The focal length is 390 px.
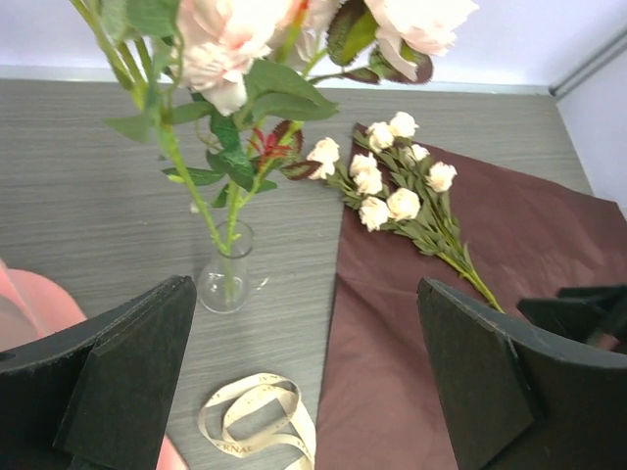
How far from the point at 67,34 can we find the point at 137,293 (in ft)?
1.207

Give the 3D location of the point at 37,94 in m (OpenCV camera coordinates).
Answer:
(-0.386, -0.199, 0.530)

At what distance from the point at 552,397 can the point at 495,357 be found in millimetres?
20

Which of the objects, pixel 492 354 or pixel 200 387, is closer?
pixel 492 354

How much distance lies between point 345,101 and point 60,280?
50.5 centimetres

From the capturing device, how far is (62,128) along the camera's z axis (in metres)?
0.523

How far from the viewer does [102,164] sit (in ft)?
1.708

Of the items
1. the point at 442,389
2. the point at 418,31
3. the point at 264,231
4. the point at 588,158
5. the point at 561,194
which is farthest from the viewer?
the point at 588,158

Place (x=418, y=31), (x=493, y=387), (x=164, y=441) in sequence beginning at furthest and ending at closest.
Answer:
(x=164, y=441), (x=418, y=31), (x=493, y=387)

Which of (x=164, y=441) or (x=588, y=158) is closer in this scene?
(x=164, y=441)

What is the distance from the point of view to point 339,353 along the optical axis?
1.697 ft

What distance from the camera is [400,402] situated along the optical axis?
1.693ft

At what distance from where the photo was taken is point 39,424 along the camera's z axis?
6.5 centimetres

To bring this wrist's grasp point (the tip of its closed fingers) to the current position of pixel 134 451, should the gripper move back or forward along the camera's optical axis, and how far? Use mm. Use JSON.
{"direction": "back", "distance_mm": 51}

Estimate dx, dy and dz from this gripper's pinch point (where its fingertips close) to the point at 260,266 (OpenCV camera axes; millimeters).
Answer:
(-72, 23, 382)

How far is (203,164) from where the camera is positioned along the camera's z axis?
21.95 inches

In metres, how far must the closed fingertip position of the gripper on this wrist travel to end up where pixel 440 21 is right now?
0.120

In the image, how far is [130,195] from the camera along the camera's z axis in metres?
0.517

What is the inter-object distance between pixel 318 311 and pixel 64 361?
470 millimetres

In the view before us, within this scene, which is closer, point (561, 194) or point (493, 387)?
point (493, 387)

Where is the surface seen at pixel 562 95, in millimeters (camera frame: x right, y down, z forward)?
(545, -311, 834)

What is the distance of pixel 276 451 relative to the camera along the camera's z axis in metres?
0.461

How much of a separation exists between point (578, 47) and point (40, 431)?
955 millimetres

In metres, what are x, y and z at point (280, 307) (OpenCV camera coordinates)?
(-0.046, 0.096, 0.520)

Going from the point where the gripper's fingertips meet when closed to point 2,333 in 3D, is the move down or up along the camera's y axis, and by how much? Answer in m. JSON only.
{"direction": "down", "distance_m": 0.048}

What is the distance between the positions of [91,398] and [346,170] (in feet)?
1.845

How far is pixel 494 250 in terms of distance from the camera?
641 millimetres
